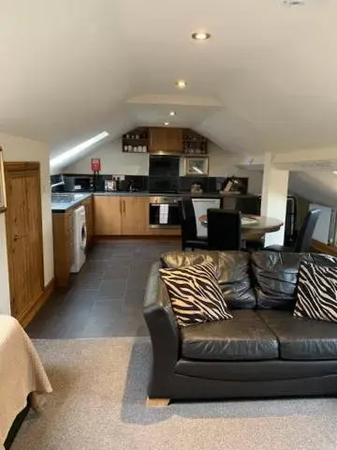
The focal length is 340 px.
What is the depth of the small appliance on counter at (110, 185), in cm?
691.4
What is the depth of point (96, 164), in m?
6.830
